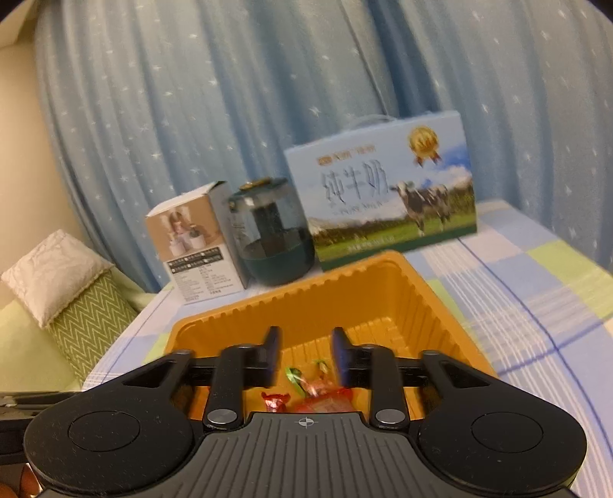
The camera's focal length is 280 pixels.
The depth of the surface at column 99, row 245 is 45.9 in.
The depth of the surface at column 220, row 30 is 21.3 in.
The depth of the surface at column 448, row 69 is 16.8 in.
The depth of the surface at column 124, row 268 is 48.0 in.
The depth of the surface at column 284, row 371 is 11.4 in.
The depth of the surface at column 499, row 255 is 13.5 in.
